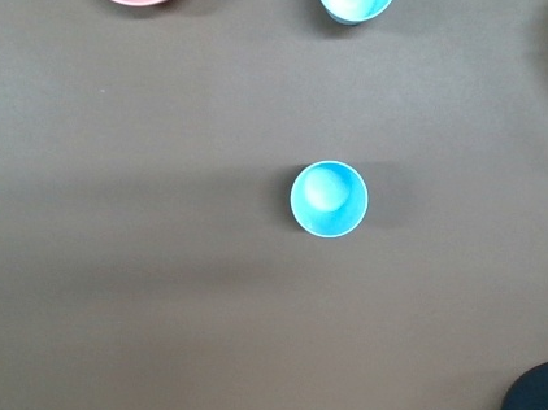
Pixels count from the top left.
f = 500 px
* **viewer distance to the spot at (x=185, y=17):** 0.561 m
* **viewer distance to the spot at (x=82, y=264):** 0.617 m
* **viewer distance to the spot at (x=543, y=148):** 0.549 m
* **viewer distance to the spot at (x=170, y=134):** 0.583 m
* **viewer distance to the spot at (x=116, y=83):** 0.579 m
* **viewer distance to the spot at (x=364, y=262):** 0.588 m
* **the spot at (x=125, y=44) distance from viewpoint:** 0.571 m
